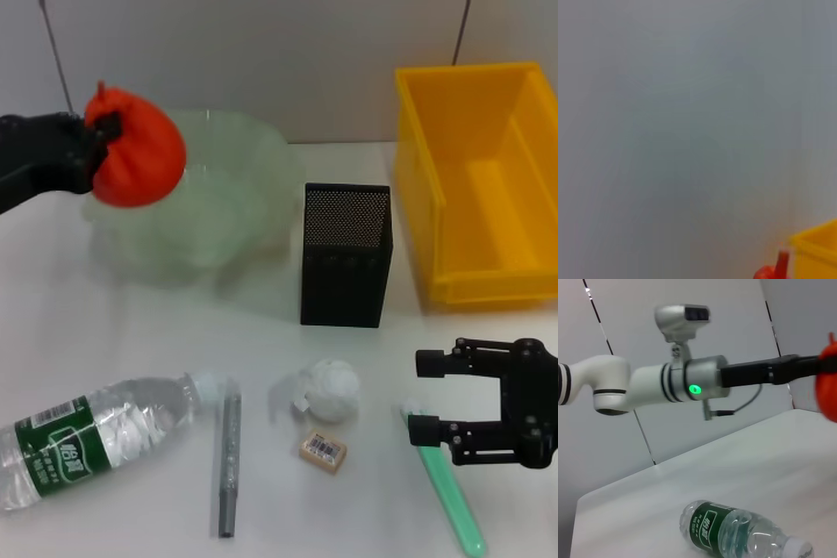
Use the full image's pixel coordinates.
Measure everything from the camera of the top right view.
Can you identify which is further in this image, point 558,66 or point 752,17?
point 752,17

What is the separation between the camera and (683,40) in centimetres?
39.8

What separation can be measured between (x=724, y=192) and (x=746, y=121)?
106mm

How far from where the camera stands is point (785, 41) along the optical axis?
1.813 feet

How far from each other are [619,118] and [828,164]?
525 mm

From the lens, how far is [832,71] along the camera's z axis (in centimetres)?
68.6

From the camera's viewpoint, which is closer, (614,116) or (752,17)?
(614,116)

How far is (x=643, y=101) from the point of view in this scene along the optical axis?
372 millimetres

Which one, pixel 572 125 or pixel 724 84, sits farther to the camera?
pixel 724 84

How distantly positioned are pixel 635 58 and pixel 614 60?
24 millimetres

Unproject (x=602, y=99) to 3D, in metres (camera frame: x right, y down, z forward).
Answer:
(-0.091, -0.038, 0.337)

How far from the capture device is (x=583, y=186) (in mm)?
341

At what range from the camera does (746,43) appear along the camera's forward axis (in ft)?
1.583

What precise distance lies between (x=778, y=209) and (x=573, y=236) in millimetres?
380

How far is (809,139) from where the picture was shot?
0.664m

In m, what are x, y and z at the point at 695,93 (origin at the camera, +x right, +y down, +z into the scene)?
(-0.002, -0.055, 0.426)

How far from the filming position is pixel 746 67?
0.490m
